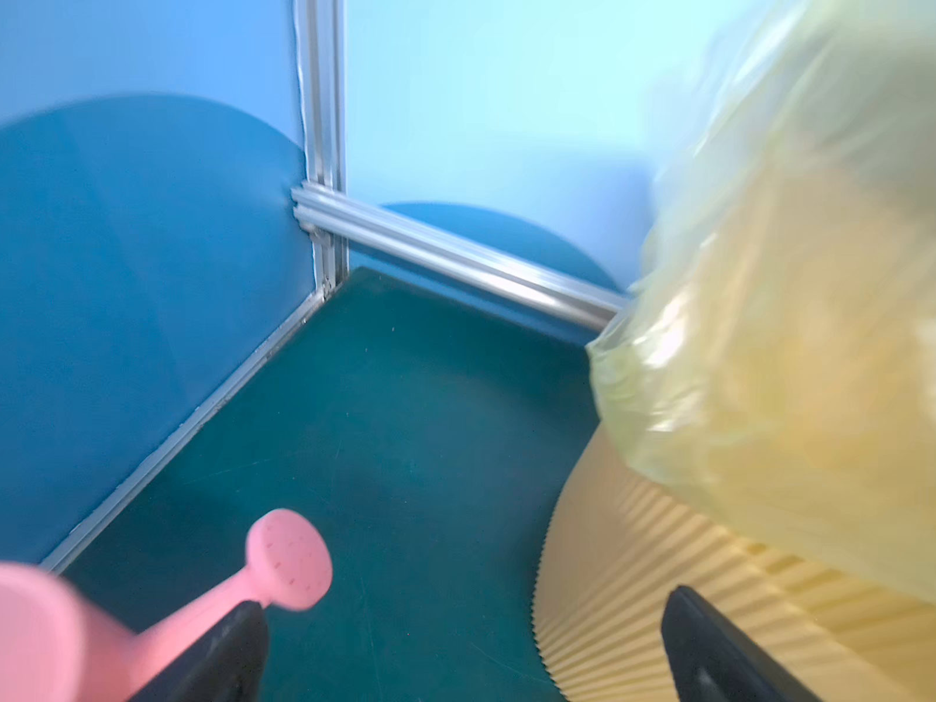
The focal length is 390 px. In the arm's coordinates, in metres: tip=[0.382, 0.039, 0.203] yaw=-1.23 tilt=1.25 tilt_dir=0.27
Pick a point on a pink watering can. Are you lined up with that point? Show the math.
Pink watering can: at (4, 635)
Where the gripper would land, going straight down: below the picture
Offset right in the picture ≈ -0.136 m
Offset up in the picture ≈ 0.009 m
Picture right, in the arm's axes = (cos(yaw), sin(yaw)) = (cos(-1.23), sin(-1.23)) = (0.334, -0.942)
Picture up, in the arm's axes = (-sin(yaw), cos(yaw)) = (0.942, 0.334)
Move = offset right * picture right + offset up * picture up = -0.136 * (0.334, -0.942) + 0.009 * (0.942, 0.334) = (-0.037, 0.131) m
Goal = tip + move = (0.382, 0.039) + (-0.037, 0.131) = (0.345, 0.170) m
Length of the move = sqrt((-0.037)^2 + 0.131^2) = 0.136 m
Lined up (within 0.02 m)? 0.136 >= 0.02, so no
